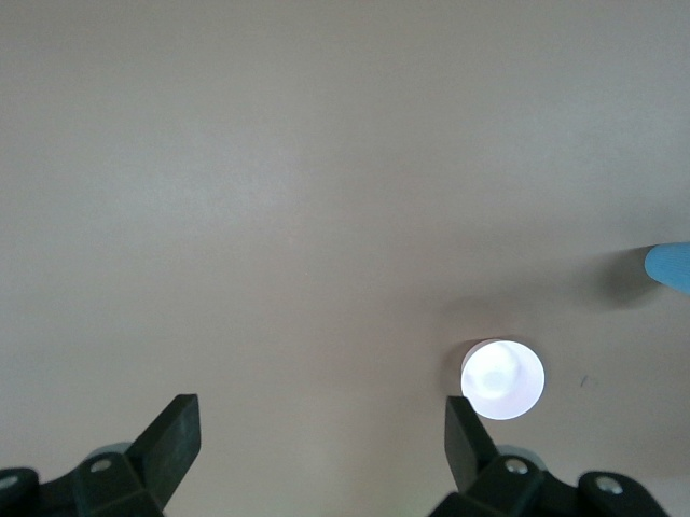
Query: How much distance separates the camera from the table near (320, 409)? (in centimeters) No need to be exact. Tell me briefly.
Result: The table near (320, 409) sits 65 centimetres from the camera.
Query: distance from the spot at pixel (52, 252) to the spot at pixel (123, 432)? (in centimeters) No need to be exact. Use a full sentence.
Result: distance from the spot at pixel (52, 252) to the spot at pixel (123, 432) is roughly 30 centimetres
Query: Depth of the spot at pixel (578, 323) from the viewer? (in centimeters) No need to be exact. Use a full sentence.
Result: The camera depth at the spot at pixel (578, 323) is 63 centimetres.
Query: Please tell me the depth of the spot at pixel (419, 352) as seen from the camera. (in centimeters) No need to be exact. Use a full sentence.
Result: The spot at pixel (419, 352) has a depth from the camera of 64 centimetres.
Query: Please tell me the depth of the spot at pixel (52, 252) as seen from the camera. (in centimeters) No need to be exact. Use a full sentence.
Result: The photo places the spot at pixel (52, 252) at a depth of 63 centimetres.
Query: What depth does the camera see the spot at pixel (598, 145) at? (in centimeters) No need to be exact. Tell me briefly.
Result: The depth of the spot at pixel (598, 145) is 59 centimetres.
